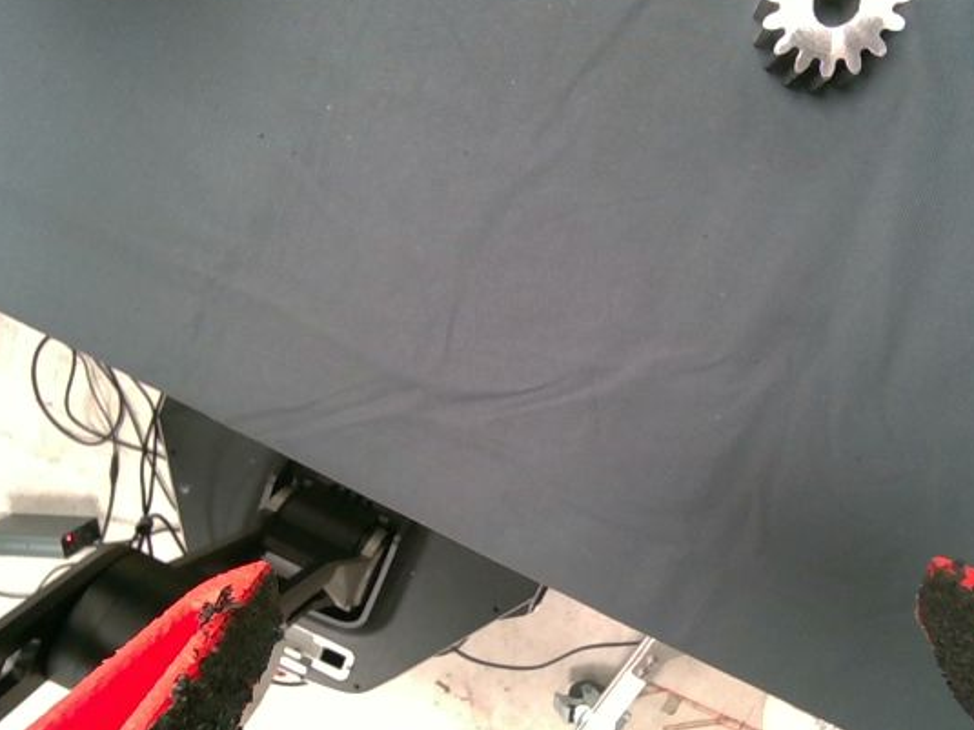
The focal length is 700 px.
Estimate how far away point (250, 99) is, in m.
0.31
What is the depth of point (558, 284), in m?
0.32
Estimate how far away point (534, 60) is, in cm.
29.4
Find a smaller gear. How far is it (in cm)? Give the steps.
Pixel: (821, 19)
Opposite edges: (761, 30), (896, 30)
Span in pixels = 896 − 761 = 135 px
Physical span ≈ 4.8 cm
Distance from the camera = focal length × physical span / span in pixels = 700 × 4.8 / 135 = 24.9 cm
